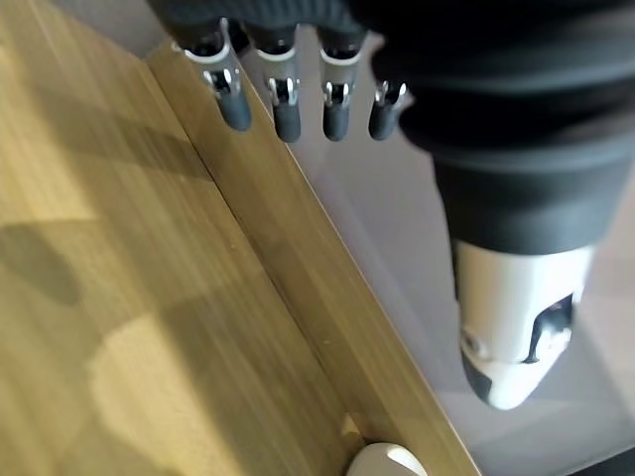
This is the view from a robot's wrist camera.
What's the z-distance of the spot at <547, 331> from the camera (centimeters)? 8.4 centimeters
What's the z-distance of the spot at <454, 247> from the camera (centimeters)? 8.1 centimeters
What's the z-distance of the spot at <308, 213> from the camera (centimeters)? 40.0 centimeters
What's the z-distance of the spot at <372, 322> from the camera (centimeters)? 40.7 centimeters
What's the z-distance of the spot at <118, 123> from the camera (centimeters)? 29.2 centimeters
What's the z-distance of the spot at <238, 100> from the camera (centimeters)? 14.9 centimeters
